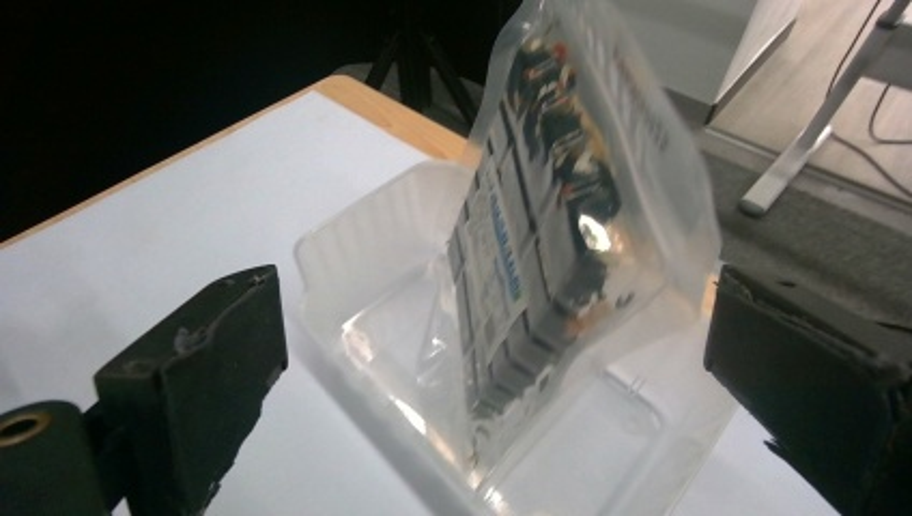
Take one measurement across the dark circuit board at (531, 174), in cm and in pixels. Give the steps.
Actual size ≈ 15.3 cm
Edges: (523, 46), (545, 383)
Apparent size = √((545 − 523)² + (383 − 46)²) = 338 px
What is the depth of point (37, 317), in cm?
36.3
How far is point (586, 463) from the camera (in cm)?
28.4
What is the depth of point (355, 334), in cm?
34.5
